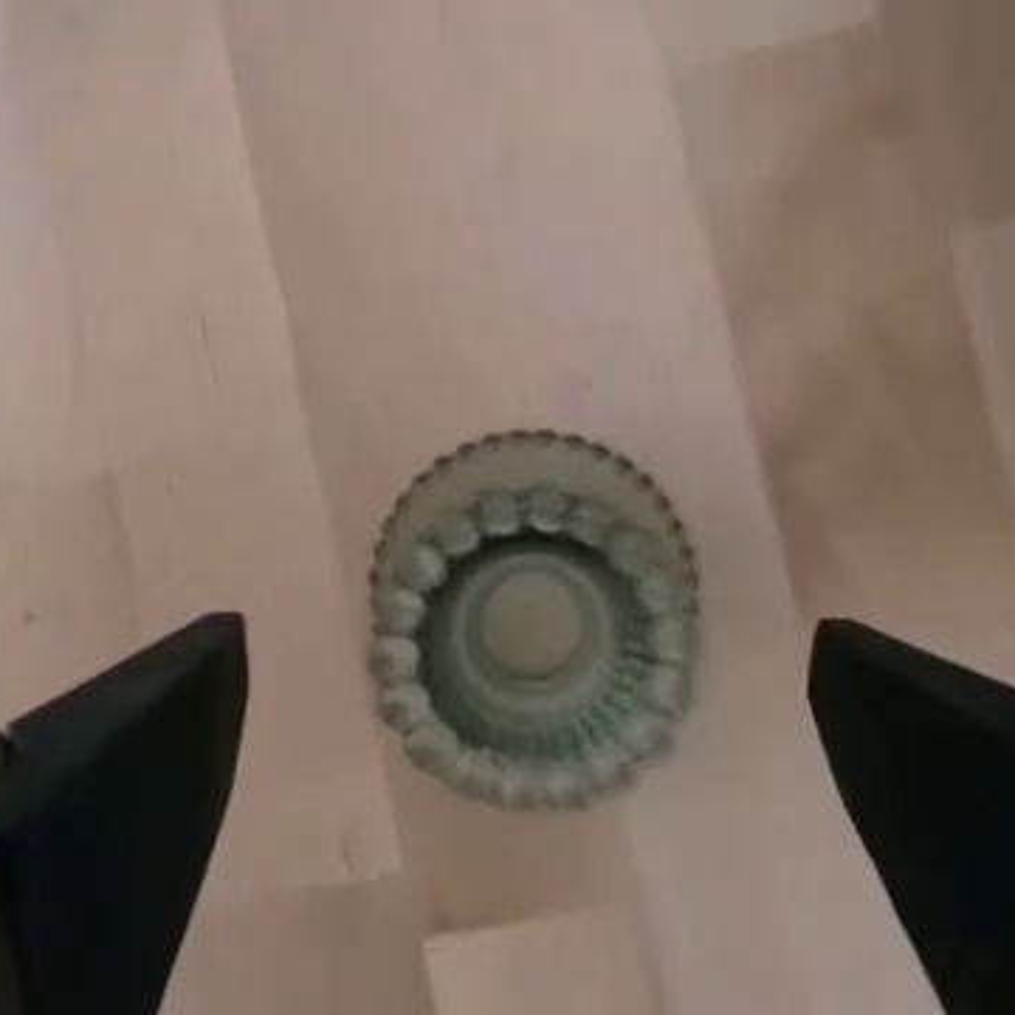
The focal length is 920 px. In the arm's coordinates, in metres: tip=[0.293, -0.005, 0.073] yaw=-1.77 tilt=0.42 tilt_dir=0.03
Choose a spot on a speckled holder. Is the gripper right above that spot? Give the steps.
Speckled holder: at (534, 587)
Going straight down, the gripper lands at: (544, 614)
Error right in the picture ≈ -0.002 m
Error up in the picture ≈ 0.006 m
Picture right, in the arm's axes = (cos(yaw), sin(yaw)) = (cos(-1.77), sin(-1.77)) = (-0.198, -0.980)
Picture up, in the arm's axes = (-sin(yaw), cos(yaw)) = (0.980, -0.198)
Move = error right × picture right + error up × picture up = -0.002 × (-0.198, -0.980) + 0.006 × (0.980, -0.198) = (0.006, 0.001) m
Target = tip + move = (0.293, -0.005) + (0.006, 0.001) = (0.299, -0.004) m
Distance to move = √(0.006² + 0.001²) = 0.006 m
Lined up (within 0.02 m)? 0.006 < 0.02, so yes
